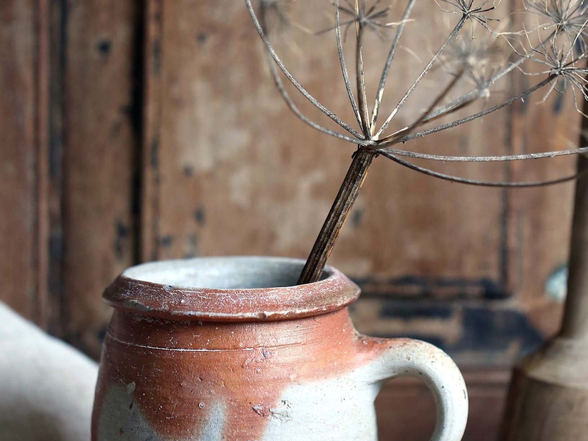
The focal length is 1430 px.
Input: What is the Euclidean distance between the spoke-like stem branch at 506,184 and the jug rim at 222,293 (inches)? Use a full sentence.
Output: The direct distance between the spoke-like stem branch at 506,184 and the jug rim at 222,293 works out to 5.6 in.
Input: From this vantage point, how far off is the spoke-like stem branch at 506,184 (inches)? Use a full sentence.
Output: The camera sees the spoke-like stem branch at 506,184 at a depth of 26.3 in.
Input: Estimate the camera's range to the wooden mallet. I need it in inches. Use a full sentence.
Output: The estimated depth of the wooden mallet from the camera is 30.0 in.
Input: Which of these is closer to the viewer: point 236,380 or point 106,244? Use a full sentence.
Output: Of point 236,380 and point 106,244, the camera is closer to point 236,380.
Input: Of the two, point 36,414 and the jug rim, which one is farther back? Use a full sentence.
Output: Seen from the camera, of point 36,414 and the jug rim the further one is point 36,414.
